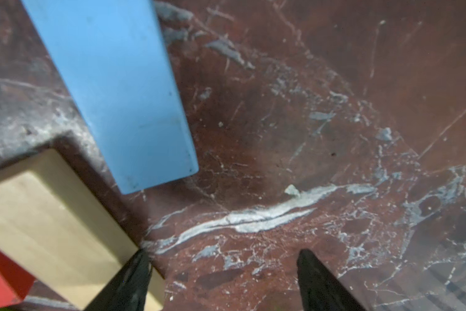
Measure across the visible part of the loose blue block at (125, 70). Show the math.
Physical span ≈ 2.8 cm
Endpoints: (67, 88), (168, 58)
Apparent span = √((168 − 67)² + (88 − 58)²) = 105 px
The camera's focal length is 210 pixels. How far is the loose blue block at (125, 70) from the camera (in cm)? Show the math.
Distance = focal length × physical span ÷ apparent span = 210 × 2.8 ÷ 105 = 5.6 cm
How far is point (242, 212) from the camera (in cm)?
11.2
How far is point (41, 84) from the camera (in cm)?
6.9
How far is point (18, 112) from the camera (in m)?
0.071
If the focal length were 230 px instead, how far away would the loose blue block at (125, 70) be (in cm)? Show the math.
Distance = focal length × physical span ÷ apparent span = 230 × 2.8 ÷ 105 = 6.1 cm
